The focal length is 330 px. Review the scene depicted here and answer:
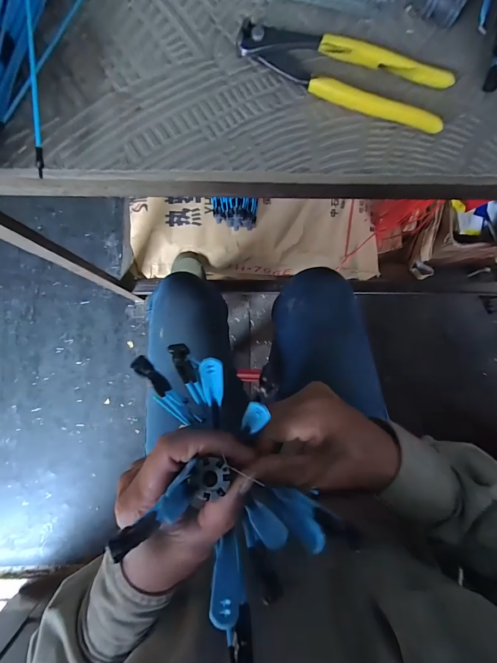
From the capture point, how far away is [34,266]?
3.179 feet

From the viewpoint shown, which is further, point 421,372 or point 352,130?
point 421,372

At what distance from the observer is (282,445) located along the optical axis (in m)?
0.245

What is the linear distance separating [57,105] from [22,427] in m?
0.964

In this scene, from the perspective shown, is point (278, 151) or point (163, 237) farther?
point (163, 237)

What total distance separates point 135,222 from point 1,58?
0.626 meters

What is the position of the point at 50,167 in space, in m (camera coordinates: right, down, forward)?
(-0.146, -0.121, 0.245)

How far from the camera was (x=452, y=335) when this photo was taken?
1035 millimetres

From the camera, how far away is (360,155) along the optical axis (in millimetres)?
261

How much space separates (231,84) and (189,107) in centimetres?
3.8

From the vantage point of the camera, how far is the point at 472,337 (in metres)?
1.021

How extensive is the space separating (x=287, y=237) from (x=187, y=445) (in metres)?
0.724

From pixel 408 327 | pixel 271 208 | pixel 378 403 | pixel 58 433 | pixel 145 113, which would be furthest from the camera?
pixel 408 327

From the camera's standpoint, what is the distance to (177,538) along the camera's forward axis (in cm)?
19.4

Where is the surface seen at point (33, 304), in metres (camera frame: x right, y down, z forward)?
(-0.628, -0.079, 0.967)

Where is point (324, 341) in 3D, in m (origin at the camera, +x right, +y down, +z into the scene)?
(0.111, 0.015, 0.488)

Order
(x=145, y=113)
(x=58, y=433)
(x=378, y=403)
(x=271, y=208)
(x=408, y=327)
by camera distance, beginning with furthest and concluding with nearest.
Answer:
(x=408, y=327) → (x=58, y=433) → (x=271, y=208) → (x=378, y=403) → (x=145, y=113)

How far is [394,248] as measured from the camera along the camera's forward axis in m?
0.917

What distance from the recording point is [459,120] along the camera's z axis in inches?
10.43

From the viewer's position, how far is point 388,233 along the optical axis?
923 millimetres

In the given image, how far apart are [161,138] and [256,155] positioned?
0.073 meters

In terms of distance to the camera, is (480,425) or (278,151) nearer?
(278,151)

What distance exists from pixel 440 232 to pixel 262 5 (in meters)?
0.740
